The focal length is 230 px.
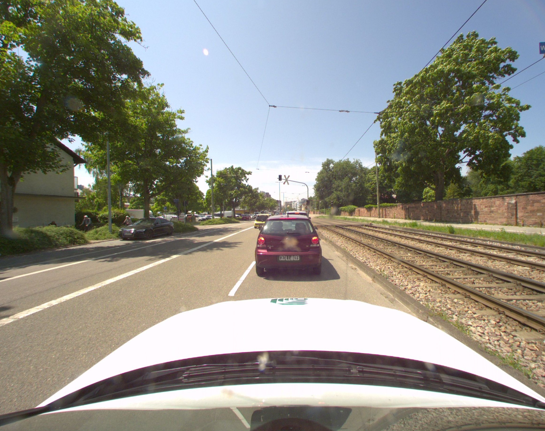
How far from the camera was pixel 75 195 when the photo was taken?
74.8 feet

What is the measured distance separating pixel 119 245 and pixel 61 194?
1175 cm

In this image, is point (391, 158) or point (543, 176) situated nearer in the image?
point (391, 158)

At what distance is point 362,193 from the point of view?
72158 mm

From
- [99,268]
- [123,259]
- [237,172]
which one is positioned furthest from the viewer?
[237,172]

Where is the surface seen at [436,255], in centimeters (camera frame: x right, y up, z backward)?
(536, -128, -715)

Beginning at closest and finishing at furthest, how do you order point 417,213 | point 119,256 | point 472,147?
point 119,256, point 472,147, point 417,213

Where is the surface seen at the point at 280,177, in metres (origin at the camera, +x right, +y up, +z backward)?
(1.19, 4.82, -29.74)

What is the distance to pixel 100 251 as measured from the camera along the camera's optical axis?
11321 millimetres

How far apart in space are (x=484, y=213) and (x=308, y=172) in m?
15.2

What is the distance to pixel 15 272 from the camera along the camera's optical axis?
23.9 feet

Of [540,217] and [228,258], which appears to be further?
[540,217]

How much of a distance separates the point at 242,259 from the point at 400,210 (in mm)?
28509

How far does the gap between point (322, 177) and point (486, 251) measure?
63108 mm

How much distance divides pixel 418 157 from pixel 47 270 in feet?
76.9

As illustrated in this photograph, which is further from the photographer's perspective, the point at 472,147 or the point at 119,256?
the point at 472,147

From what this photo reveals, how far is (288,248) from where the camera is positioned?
17.3 ft

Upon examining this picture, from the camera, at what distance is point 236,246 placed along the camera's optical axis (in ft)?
34.8

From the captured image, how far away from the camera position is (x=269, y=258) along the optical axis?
525cm

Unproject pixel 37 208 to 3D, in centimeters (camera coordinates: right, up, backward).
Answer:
(-1805, 53, -1882)

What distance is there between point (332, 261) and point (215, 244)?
625 cm

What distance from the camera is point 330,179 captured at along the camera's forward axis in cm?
6999

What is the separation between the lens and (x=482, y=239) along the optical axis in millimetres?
9705
